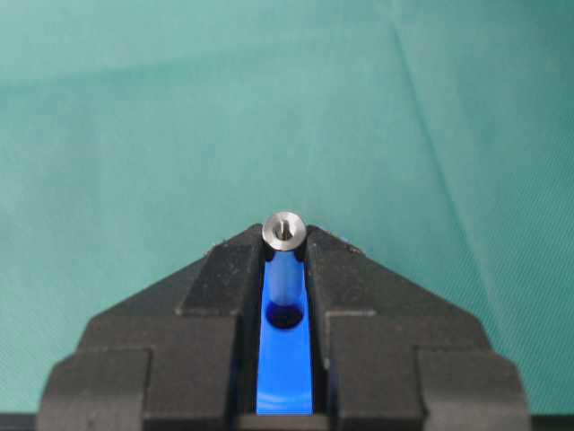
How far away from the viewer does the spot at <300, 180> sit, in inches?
10.8 inches

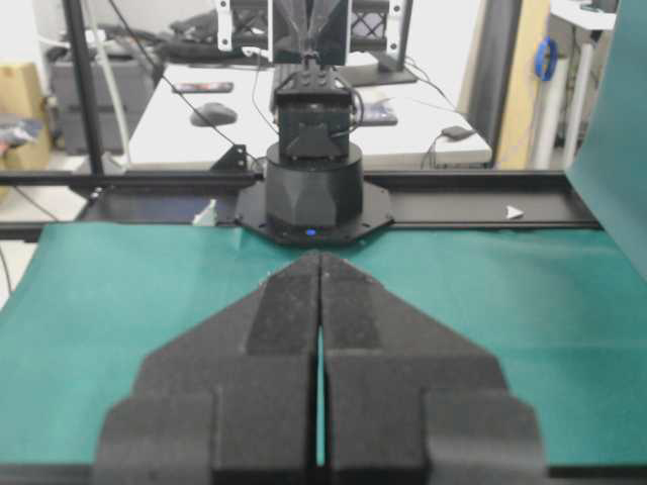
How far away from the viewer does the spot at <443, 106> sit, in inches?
52.4 inches

